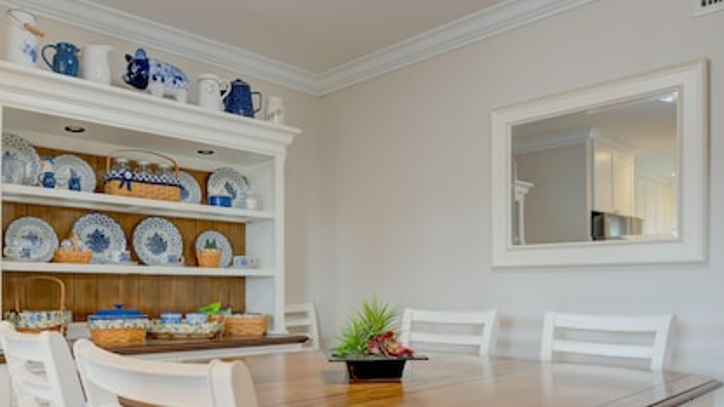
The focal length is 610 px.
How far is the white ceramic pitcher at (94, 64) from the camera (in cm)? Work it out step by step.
Edge pixels: (98, 44), (98, 84)
True size ≈ 16.1 cm
Size in pixels = 84 − 44 = 40 px
Depth = focal length × true size / size in pixels = 610 × 16.1 / 40 = 245.5 cm
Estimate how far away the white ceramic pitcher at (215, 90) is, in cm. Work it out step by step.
Edge pixels: (212, 74), (212, 110)
True size ≈ 17.5 cm
Size in pixels = 110 − 74 = 36 px
Depth = focal length × true size / size in pixels = 610 × 17.5 / 36 = 296.5 cm
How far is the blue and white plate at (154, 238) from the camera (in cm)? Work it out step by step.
Edge pixels: (131, 241), (183, 241)
True size ≈ 26.0 cm
Size in pixels = 183 − 131 = 52 px
Depth = focal length × true size / size in pixels = 610 × 26.0 / 52 = 305.0 cm
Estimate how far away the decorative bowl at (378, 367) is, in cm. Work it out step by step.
Edge pixels: (329, 361), (427, 359)
True size ≈ 27.0 cm
Size in pixels = √((427 − 329)² + (361 − 359)²) = 98 px
Depth = focal length × true size / size in pixels = 610 × 27.0 / 98 = 168.1 cm
